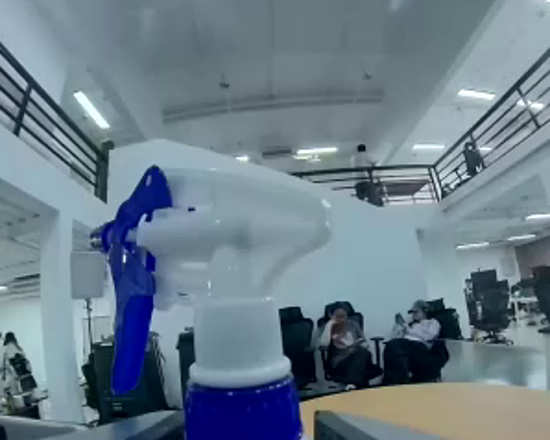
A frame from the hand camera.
**Question:** Find the blue collar and give the pixel. Don't guess: give "not visible" if it isn't shown.
**Answer:** (244, 418)

**Question:** what depth is the point at (198, 117) at
I need it in meters.
**Answer:** 4.9

